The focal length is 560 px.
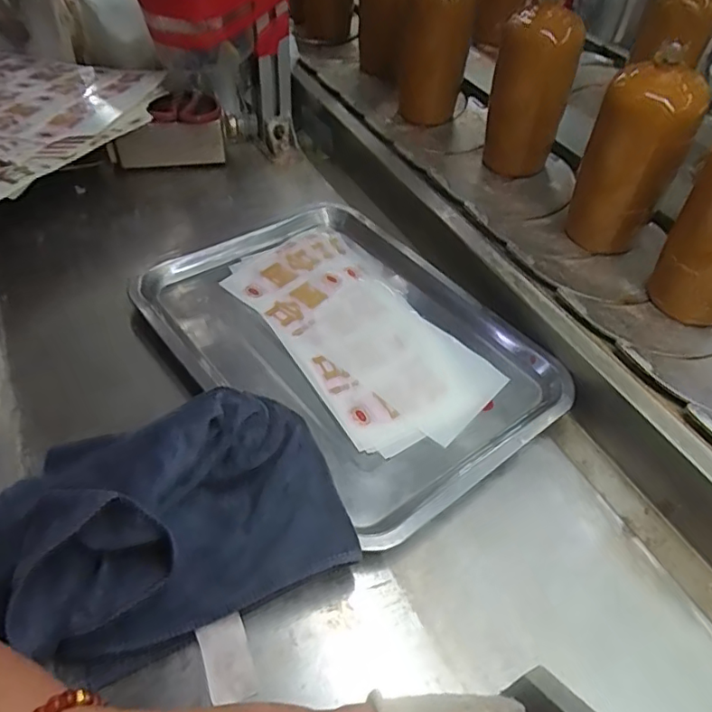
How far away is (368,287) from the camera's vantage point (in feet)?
1.865

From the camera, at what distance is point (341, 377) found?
48.1 cm

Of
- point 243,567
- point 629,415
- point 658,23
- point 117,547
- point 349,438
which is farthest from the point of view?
point 658,23

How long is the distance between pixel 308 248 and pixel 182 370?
0.198 meters

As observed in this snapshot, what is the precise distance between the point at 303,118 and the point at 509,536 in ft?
2.268

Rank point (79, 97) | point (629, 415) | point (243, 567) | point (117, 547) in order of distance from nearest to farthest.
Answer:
point (117, 547), point (243, 567), point (629, 415), point (79, 97)

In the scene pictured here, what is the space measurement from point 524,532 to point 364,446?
131 mm

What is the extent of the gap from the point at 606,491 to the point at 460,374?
15.3 centimetres

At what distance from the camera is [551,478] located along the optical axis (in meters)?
0.436

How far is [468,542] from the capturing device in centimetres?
39.5

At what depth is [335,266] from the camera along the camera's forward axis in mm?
585

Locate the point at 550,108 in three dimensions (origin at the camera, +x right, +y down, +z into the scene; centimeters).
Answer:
(22.1, -28.1, 64.0)

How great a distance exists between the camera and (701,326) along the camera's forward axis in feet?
1.720

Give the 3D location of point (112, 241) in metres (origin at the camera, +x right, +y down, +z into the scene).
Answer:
(-0.262, -0.123, 0.605)

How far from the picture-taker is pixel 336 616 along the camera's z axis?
1.156 ft

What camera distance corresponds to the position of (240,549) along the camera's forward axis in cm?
35.8

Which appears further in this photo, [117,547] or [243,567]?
[243,567]

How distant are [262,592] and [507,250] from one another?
1.361ft

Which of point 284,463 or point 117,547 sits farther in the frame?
point 284,463

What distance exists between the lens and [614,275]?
572 millimetres

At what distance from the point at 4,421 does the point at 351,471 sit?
265mm

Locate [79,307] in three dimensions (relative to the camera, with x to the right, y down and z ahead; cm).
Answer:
(-26.8, -4.7, 54.6)

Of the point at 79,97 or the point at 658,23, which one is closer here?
the point at 79,97
